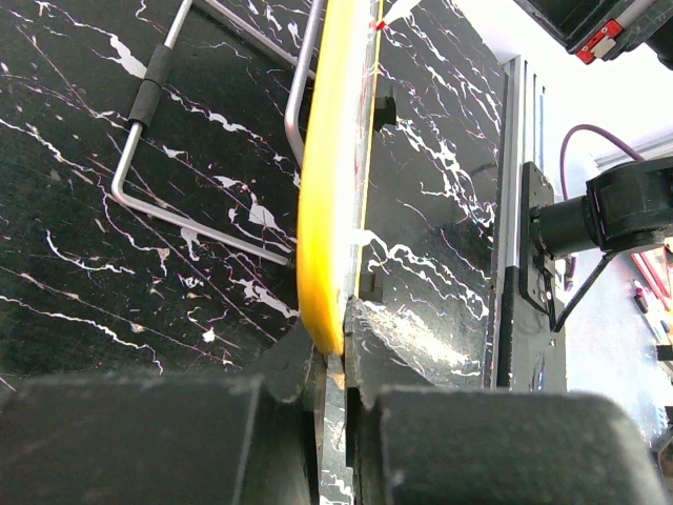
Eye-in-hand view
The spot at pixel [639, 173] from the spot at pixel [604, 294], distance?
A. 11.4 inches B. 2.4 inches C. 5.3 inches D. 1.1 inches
A

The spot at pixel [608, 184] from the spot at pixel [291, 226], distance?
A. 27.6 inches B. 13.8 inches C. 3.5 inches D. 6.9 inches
B

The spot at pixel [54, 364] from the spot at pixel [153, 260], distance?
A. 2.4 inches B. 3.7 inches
A

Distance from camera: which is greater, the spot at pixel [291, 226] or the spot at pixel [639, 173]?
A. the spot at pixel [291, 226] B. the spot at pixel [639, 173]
B

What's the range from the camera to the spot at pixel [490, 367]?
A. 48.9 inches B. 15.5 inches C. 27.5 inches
B

